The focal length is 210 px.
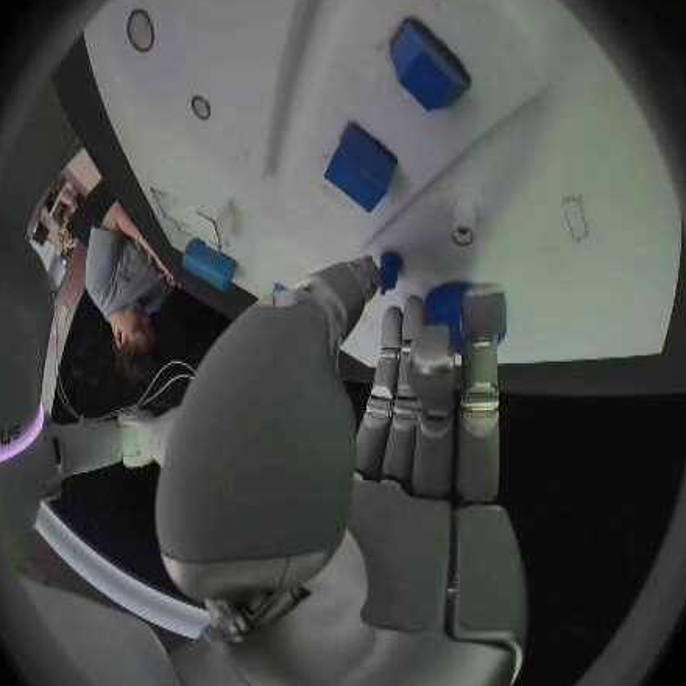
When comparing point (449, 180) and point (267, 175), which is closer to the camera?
point (449, 180)

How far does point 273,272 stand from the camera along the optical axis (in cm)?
20.5

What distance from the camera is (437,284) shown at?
0.13 m

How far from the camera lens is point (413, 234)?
0.340 ft

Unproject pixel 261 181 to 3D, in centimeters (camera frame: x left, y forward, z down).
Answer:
(4.8, 10.8, -7.8)

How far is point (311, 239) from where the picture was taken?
0.14 meters

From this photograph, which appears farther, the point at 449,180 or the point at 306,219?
the point at 306,219

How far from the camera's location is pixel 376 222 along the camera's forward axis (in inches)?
4.03

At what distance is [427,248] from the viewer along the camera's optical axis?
0.351 ft

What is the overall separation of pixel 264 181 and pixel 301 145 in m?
0.04

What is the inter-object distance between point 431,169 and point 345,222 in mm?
57

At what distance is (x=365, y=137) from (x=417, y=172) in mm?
22

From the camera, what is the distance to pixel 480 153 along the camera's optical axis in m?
0.06

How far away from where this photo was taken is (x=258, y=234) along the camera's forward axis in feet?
0.52

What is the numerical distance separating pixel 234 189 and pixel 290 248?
0.06 metres

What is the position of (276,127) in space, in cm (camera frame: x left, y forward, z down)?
(2.9, 7.4, -7.8)

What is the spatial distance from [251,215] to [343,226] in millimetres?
76

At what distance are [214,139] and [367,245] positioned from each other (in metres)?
0.10

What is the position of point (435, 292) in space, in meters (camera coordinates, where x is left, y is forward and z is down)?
(-0.060, 0.129, -0.027)

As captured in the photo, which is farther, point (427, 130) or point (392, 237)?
point (392, 237)

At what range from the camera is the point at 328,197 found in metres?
0.10
